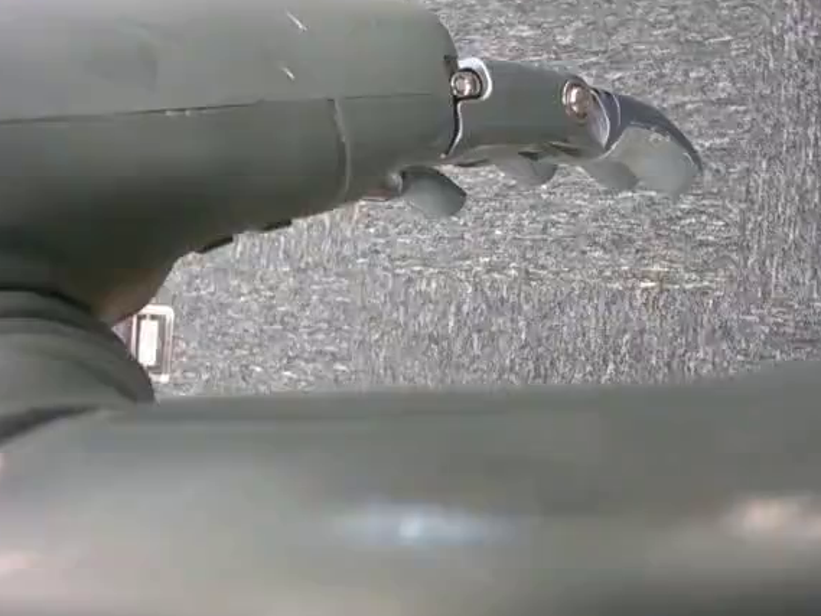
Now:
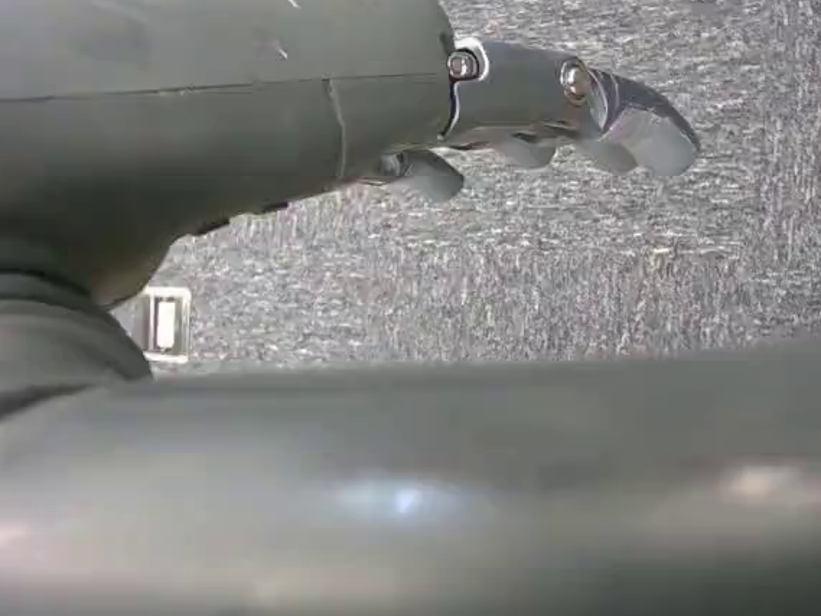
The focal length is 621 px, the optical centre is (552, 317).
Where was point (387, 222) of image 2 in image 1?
[375, 248]
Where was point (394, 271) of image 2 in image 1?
[381, 297]
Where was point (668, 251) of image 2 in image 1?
[654, 285]
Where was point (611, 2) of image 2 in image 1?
[601, 39]
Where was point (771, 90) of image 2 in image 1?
[756, 130]
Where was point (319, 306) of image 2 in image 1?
[305, 329]
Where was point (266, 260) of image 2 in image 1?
[252, 281]
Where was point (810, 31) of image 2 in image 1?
[795, 75]
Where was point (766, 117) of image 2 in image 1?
[752, 157]
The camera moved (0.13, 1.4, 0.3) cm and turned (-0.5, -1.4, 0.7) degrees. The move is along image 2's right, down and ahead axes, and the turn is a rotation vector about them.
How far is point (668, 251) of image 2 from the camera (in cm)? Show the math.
Match in image 1: (654, 285)
Lens distortion: small
With the camera's turn undone = (654, 285) rotated by (0.5, 1.4, -0.7) degrees = (669, 278)
Disparity in y = 278 - 251 = 27 px
Pixels from centre = 278 - 317 = -39 px
Depth = (focal length * move down - pixels from centre * move ahead) / disparity = (621 * 1.4 - (-39) * 0.3) / 27 = (869.4 - (-11.7)) / 27 = 881.1 / 27 = 32.6 cm
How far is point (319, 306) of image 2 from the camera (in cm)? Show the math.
Match in image 1: (305, 329)
Lens distortion: small
With the camera's turn undone = (305, 329) rotated by (0.5, 1.4, -0.7) degrees = (323, 326)
Disparity in y = 326 - 306 = 20 px
Pixels from centre = 326 - 317 = 9 px
Depth = (focal length * move down - pixels from centre * move ahead) / disparity = (621 * 1.4 - 9 * 0.3) / 20 = (869.4 - 2.7) / 20 = 866.7 / 20 = 43.3 cm
